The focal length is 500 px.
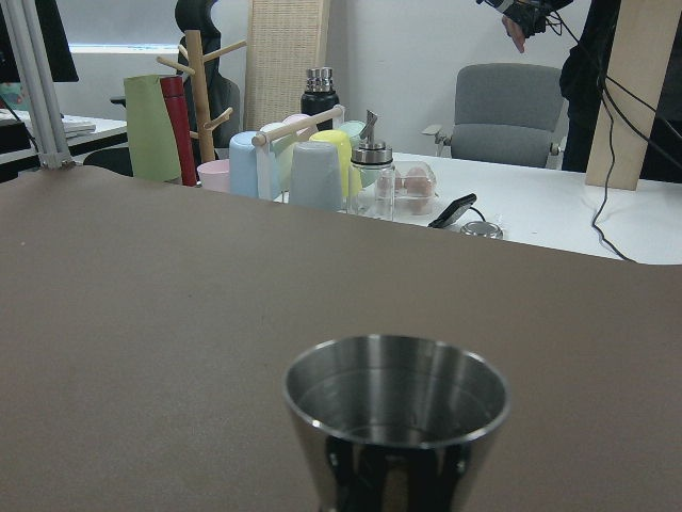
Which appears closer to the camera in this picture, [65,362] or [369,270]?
[65,362]

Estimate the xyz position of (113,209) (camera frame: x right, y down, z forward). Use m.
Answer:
(-0.274, -0.059, 0.595)

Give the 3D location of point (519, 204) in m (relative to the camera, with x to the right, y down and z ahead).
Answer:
(0.325, -0.100, 0.905)

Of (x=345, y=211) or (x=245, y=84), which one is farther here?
(x=245, y=84)

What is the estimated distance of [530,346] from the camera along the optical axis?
349 mm

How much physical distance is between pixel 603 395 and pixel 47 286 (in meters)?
0.44

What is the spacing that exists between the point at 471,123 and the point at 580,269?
5.860ft

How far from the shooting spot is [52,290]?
421mm

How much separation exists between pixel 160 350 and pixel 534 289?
301mm

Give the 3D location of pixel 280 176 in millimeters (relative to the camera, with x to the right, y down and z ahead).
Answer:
(-84, -114, 688)

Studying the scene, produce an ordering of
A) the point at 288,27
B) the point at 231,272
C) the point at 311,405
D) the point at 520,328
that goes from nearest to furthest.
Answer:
1. the point at 311,405
2. the point at 520,328
3. the point at 231,272
4. the point at 288,27

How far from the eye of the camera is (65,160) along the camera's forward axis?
2.425ft

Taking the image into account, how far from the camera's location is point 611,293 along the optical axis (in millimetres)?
412

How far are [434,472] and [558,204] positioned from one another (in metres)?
0.85

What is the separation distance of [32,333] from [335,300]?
0.747ft

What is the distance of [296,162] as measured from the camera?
63.4 centimetres

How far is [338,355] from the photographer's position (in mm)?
195

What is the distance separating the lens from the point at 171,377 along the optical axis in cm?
32.1

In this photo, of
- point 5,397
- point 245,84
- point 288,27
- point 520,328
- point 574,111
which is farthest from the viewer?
point 245,84

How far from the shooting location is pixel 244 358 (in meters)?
0.34

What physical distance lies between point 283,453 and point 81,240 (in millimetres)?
369

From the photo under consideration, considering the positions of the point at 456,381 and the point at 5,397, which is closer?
the point at 456,381

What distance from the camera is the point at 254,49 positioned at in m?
2.30
